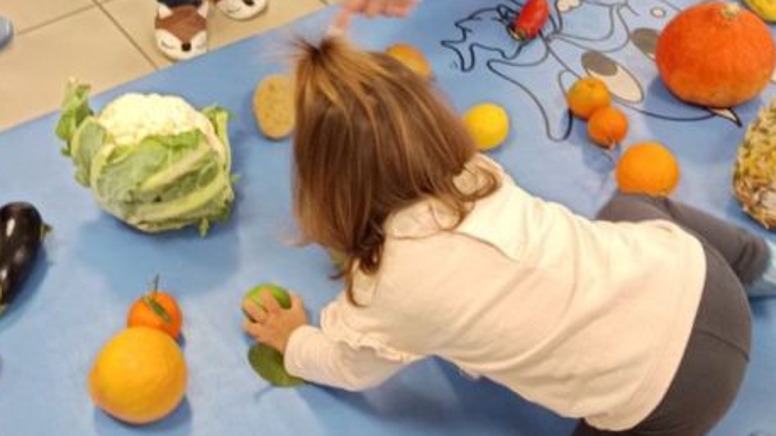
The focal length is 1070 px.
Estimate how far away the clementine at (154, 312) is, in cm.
141.9
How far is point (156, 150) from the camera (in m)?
1.484
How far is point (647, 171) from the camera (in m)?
1.563
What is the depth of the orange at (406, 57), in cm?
169.2
